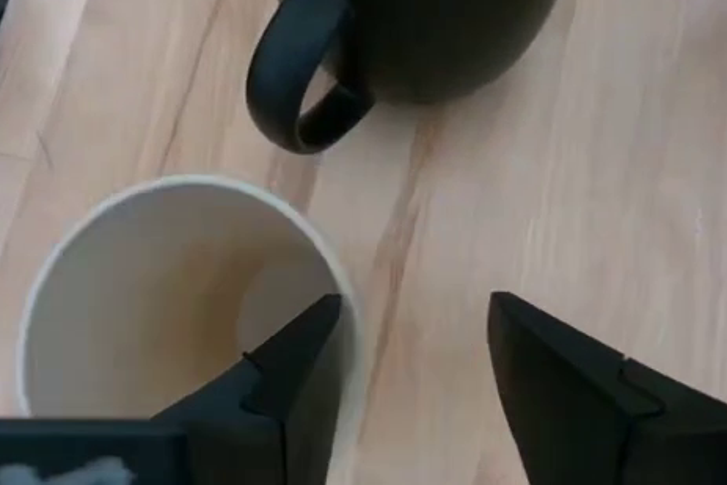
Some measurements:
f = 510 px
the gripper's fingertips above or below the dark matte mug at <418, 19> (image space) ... Below.
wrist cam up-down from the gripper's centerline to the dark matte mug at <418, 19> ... Up 6.0 cm.
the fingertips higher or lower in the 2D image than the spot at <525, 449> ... Higher.
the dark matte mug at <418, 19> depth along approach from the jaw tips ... 5.4 cm.
